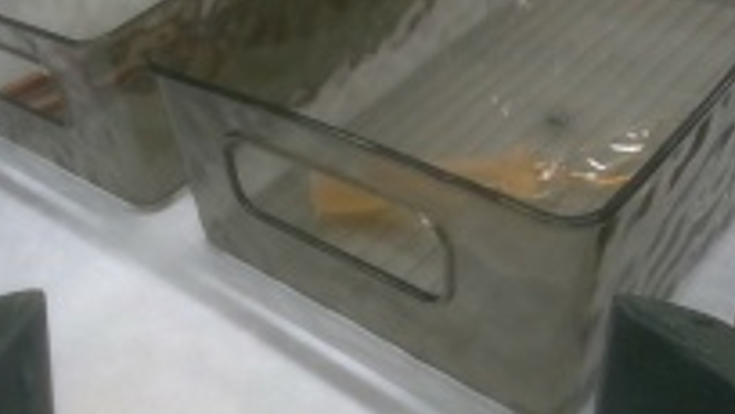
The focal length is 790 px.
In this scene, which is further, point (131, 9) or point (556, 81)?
point (131, 9)

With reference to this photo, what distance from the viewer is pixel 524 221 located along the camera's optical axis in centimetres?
17.9

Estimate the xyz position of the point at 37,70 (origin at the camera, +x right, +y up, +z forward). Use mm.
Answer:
(-132, 56, 305)

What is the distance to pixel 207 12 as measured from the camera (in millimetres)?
294

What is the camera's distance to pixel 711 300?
0.254 meters

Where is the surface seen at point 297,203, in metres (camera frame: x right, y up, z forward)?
(-0.025, 0.001, 0.275)

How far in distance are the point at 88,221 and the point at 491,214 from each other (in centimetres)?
19.1

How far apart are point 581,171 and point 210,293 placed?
5.66 inches

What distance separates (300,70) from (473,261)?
144 millimetres

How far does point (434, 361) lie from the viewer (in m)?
0.238

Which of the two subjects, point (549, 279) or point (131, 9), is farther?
point (131, 9)

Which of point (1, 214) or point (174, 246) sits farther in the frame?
point (1, 214)

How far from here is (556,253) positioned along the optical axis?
18.1 cm

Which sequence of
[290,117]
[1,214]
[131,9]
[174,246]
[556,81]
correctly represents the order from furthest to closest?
[131,9] > [556,81] > [1,214] > [174,246] > [290,117]

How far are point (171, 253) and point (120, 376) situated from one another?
0.060 meters

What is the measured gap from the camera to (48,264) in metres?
0.294

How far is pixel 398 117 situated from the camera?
34.6 centimetres

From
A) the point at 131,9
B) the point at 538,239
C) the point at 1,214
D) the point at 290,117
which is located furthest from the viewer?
the point at 131,9

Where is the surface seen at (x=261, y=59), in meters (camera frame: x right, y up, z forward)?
(-0.040, 0.054, 0.293)

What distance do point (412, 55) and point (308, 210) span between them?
11.7cm

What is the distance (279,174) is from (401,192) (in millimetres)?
57

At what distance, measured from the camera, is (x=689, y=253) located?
0.249 m

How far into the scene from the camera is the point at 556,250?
0.180m
